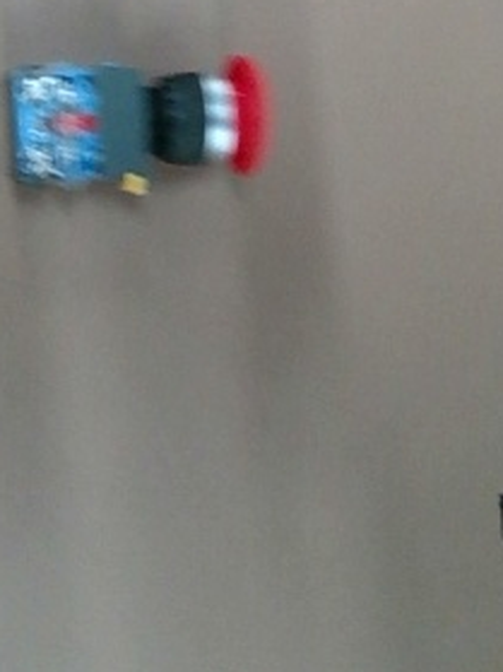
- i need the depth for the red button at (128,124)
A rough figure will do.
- about 0.27 m
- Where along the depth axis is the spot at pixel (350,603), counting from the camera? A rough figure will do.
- about 0.36 m
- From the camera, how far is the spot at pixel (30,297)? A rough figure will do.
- about 0.29 m
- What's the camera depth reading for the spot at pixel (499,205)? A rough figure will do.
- about 0.35 m
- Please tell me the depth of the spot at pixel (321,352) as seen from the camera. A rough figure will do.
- about 0.33 m
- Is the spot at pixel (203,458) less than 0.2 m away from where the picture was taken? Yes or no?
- no
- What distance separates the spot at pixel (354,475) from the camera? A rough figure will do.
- about 0.35 m
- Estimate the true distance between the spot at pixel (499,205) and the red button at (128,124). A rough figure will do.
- about 0.15 m
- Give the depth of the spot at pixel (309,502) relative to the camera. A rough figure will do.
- about 0.34 m
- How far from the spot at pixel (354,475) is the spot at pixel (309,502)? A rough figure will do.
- about 0.02 m
